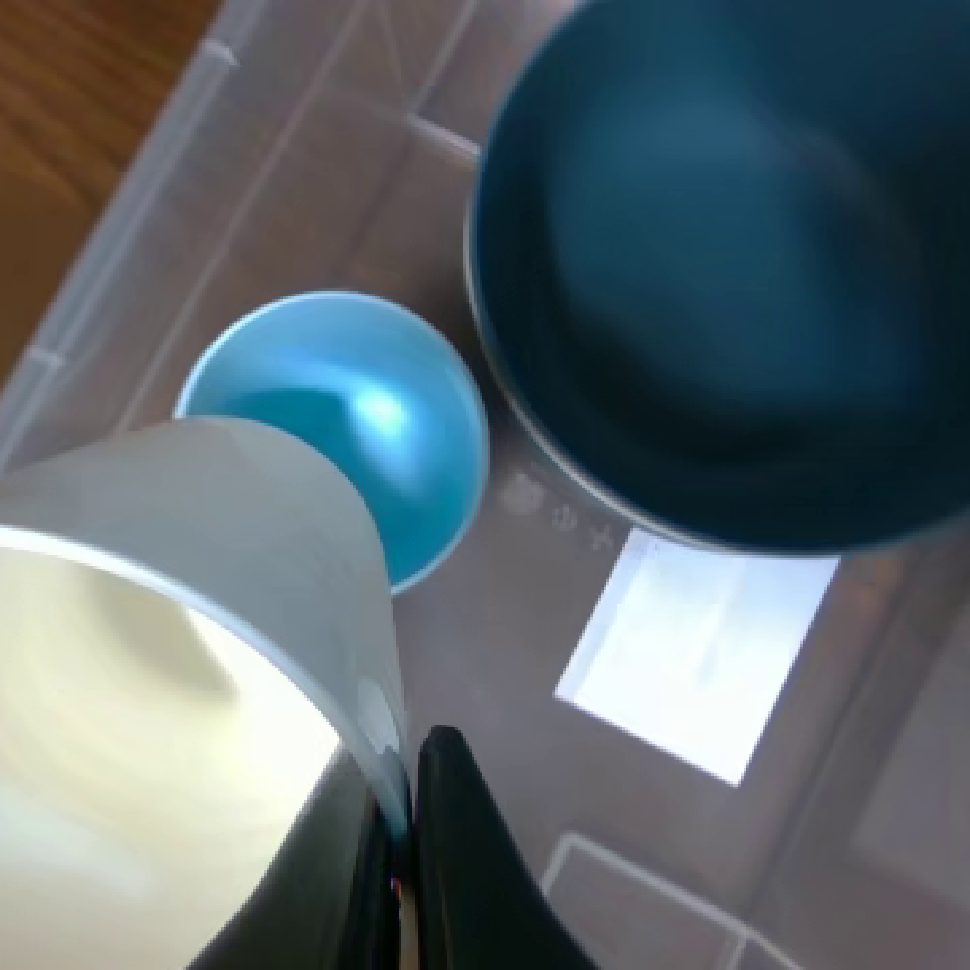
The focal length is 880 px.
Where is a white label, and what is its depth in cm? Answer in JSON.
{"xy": [704, 615], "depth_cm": 31.3}
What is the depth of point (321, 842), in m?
0.069
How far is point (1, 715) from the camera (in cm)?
13.3
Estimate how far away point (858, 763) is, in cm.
30.9
